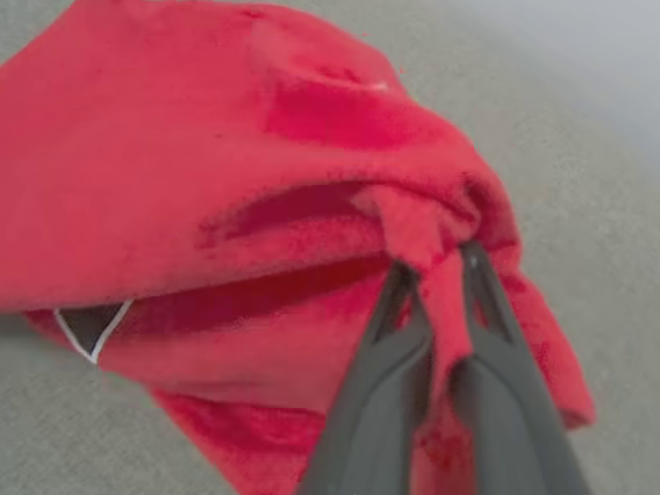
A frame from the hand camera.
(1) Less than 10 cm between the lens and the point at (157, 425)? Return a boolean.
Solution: False
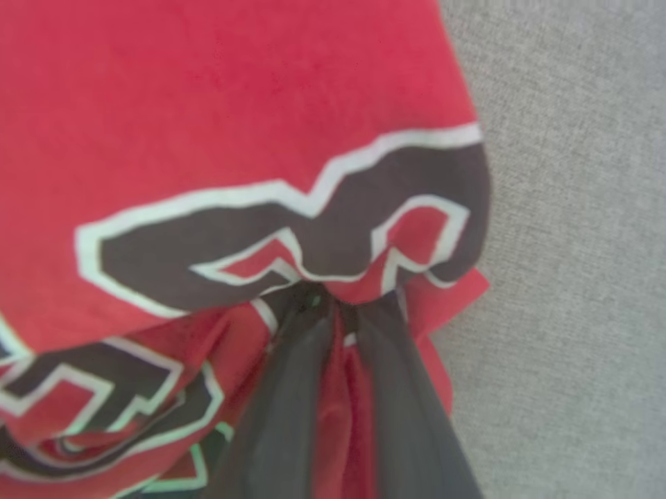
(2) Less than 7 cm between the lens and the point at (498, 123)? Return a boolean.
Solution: False
